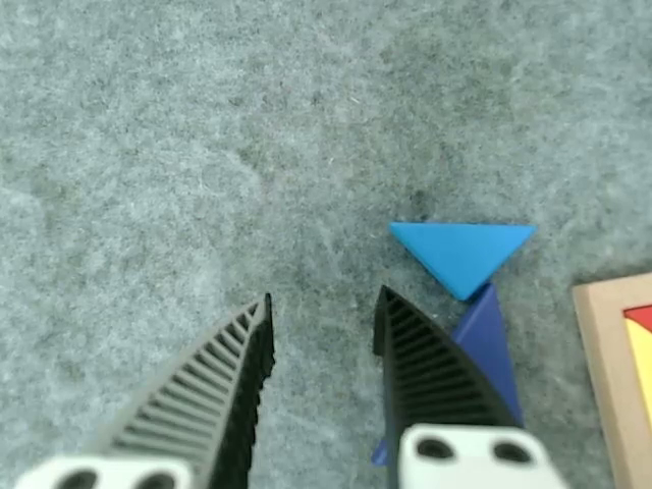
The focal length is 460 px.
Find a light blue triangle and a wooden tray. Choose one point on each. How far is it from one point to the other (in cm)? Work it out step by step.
Light blue triangle: pixel (464, 250), depth ≈ 14.8 cm
Wooden tray: pixel (601, 347), depth ≈ 14.5 cm
Difference in the image plane ≈ 5.2 cm
Depth difference = 14.8 - 14.5 = 0.3 cm
Straight-line distance = √(difference in the image plane² + depth difference²) = √(5.2² + 0.3²) = 5.2 cm
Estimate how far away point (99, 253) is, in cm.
15.5
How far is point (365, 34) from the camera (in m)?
0.170
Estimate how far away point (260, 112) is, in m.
0.165
